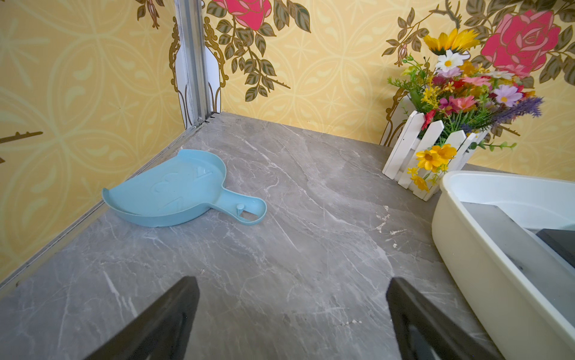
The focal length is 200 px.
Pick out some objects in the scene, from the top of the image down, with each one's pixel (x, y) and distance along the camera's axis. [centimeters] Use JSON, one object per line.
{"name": "artificial flower bouquet", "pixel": [459, 93], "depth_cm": 28.6}
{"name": "white picket fence planter", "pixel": [402, 157], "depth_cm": 35.7}
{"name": "light blue dustpan", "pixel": [178, 190], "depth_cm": 28.1}

